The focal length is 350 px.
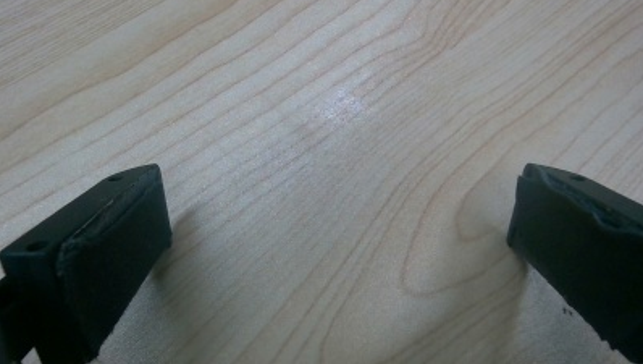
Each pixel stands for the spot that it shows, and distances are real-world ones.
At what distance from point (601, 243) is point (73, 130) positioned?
0.452 feet

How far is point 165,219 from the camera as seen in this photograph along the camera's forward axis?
0.279 ft

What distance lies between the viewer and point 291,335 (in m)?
0.089

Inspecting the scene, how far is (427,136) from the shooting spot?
4.37 inches

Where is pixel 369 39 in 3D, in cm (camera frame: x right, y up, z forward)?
(1.7, 5.0, 12.4)

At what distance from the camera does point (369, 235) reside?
0.099 m

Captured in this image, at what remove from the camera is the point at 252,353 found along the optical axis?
88mm

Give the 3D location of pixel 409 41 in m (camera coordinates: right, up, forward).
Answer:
(0.031, 0.050, 0.124)

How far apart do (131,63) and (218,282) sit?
80 mm

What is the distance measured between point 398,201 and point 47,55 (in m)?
0.127

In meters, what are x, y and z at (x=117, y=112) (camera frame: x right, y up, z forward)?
(-0.065, 0.022, 0.110)

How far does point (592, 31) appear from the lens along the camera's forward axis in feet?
0.423

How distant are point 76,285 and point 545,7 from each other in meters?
0.167

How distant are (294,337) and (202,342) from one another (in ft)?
0.077

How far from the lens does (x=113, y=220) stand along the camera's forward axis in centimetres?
6.5

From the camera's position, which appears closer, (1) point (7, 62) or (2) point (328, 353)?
(2) point (328, 353)

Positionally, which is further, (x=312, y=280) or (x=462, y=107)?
(x=462, y=107)

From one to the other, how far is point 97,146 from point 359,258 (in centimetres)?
8.6

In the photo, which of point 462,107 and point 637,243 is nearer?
point 637,243

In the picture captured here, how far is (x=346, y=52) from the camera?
12.2 cm

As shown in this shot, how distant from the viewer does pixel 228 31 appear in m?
0.123

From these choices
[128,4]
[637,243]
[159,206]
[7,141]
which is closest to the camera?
[637,243]

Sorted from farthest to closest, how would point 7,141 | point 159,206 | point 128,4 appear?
1. point 128,4
2. point 7,141
3. point 159,206
